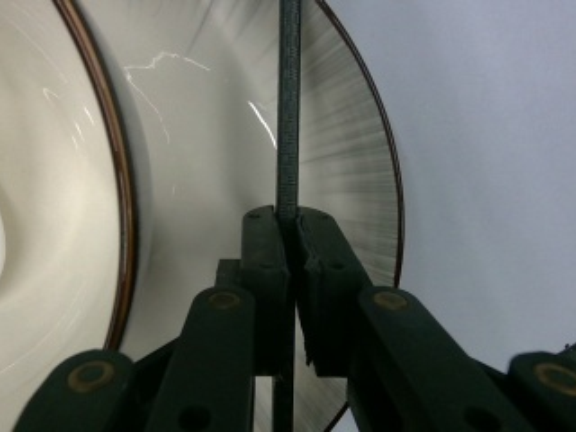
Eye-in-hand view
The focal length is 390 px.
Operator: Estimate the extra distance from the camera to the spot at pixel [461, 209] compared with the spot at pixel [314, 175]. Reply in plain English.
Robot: The difference in camera distance, the spot at pixel [461, 209] minus the spot at pixel [314, 175], is 40 mm.
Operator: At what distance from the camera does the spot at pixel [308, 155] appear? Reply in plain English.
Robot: From the viewpoint of this photo, the spot at pixel [308, 155] is 109 mm away.
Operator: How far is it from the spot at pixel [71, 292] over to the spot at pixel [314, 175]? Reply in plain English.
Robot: The estimated distance from the spot at pixel [314, 175] to the spot at pixel [71, 292] is 75 mm.
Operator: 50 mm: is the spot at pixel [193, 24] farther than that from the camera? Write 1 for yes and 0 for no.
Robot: 1
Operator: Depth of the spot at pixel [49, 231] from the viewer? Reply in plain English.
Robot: The spot at pixel [49, 231] sits 101 mm from the camera.
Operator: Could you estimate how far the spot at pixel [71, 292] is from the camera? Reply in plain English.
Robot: The spot at pixel [71, 292] lies at roughly 105 mm from the camera.
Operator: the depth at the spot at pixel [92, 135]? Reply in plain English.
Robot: The spot at pixel [92, 135] appears at a camera distance of 98 mm.
